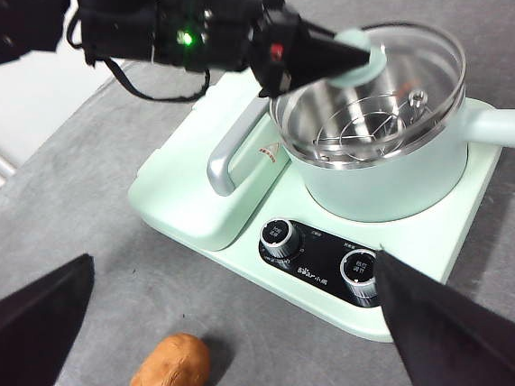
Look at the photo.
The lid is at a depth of thirty-five centimetres.
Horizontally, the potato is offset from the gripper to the left.
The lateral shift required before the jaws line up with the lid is sixteen centimetres right.
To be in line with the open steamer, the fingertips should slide twelve centimetres right.
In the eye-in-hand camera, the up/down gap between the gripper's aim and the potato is twenty-three centimetres down.
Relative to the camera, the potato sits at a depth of thirty-seven centimetres.
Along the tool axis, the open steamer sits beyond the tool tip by nineteen centimetres.
